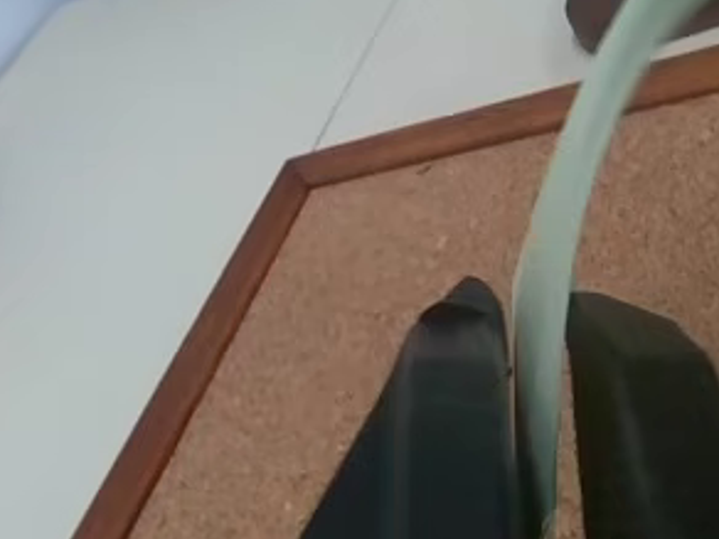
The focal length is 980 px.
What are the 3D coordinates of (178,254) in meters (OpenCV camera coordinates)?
(-0.064, -0.006, 0.357)

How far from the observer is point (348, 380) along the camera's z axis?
237 millimetres

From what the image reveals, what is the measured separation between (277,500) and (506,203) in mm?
95

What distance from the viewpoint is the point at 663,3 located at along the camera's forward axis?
72mm

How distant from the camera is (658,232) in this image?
8.30 inches

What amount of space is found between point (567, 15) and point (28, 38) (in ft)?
1.835

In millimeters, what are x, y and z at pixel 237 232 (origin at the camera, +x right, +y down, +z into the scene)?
(-42, -13, 344)

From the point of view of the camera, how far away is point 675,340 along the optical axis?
7.9 cm

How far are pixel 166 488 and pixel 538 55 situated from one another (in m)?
0.178

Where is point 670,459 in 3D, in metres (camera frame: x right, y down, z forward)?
(0.022, 0.013, 0.067)

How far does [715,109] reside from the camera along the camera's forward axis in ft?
0.752

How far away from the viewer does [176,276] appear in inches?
13.54

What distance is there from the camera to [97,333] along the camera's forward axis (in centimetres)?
34.6

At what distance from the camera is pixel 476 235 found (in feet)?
0.817

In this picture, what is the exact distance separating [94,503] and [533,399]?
20.0 cm

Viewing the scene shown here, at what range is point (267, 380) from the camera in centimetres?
25.5
